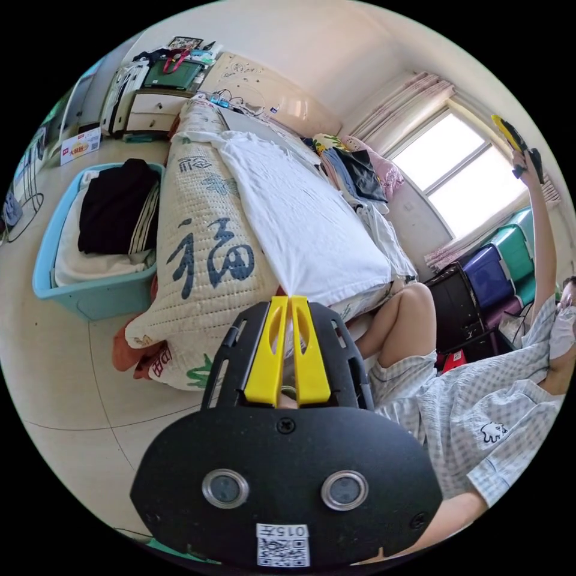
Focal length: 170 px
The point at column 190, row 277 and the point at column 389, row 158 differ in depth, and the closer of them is the point at column 190, row 277.
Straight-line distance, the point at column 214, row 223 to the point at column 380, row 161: 181 cm.
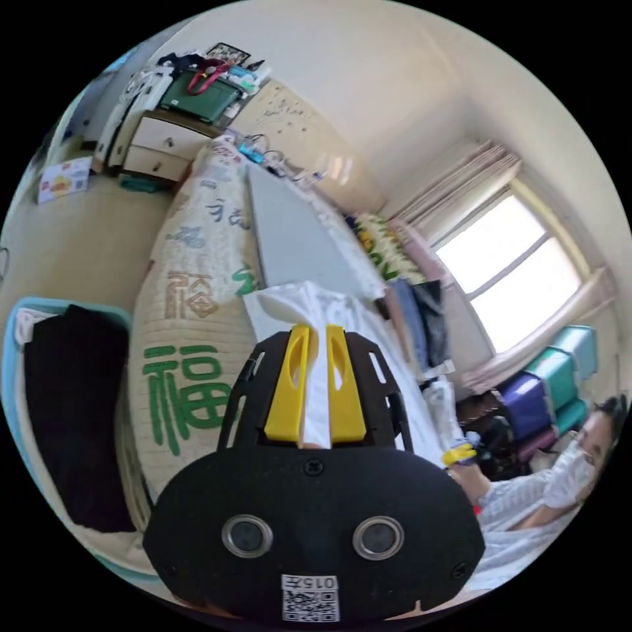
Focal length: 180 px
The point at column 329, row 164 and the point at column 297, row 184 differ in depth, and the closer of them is the point at column 297, row 184.
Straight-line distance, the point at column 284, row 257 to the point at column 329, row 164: 176 cm.
